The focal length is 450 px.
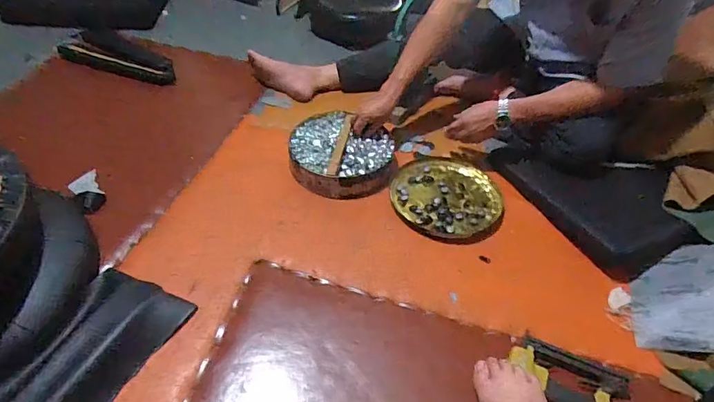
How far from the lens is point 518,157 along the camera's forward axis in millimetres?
1107

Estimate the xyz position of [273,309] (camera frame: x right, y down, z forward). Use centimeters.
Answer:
(-15.4, 20.1, 84.0)

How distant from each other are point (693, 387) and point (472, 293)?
0.384 metres

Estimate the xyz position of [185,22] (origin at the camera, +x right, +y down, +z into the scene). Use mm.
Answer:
(-588, -612, 1554)

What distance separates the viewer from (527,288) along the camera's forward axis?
91.7 centimetres

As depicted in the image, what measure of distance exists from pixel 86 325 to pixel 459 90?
42.22 inches

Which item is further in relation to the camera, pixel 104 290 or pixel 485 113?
pixel 485 113

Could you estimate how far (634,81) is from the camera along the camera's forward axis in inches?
39.70

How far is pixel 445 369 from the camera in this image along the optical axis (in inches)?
30.75

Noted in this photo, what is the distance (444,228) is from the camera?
0.992 m

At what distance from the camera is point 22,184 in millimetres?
746

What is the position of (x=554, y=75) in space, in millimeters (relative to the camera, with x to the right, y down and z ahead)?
(505, -321, 1162)

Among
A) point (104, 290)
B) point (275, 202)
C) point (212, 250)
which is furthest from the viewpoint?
point (275, 202)

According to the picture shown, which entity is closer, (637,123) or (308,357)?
(308,357)

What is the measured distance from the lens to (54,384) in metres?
0.691

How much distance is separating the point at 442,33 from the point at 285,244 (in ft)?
2.103

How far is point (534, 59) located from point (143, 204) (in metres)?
1.028

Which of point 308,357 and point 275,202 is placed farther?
point 275,202

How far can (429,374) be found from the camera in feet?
2.523

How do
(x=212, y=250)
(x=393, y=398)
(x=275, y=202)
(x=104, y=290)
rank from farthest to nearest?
(x=275, y=202), (x=212, y=250), (x=104, y=290), (x=393, y=398)

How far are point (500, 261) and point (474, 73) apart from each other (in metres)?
0.611

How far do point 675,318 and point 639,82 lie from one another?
51.2 centimetres

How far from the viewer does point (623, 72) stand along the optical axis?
3.305 feet
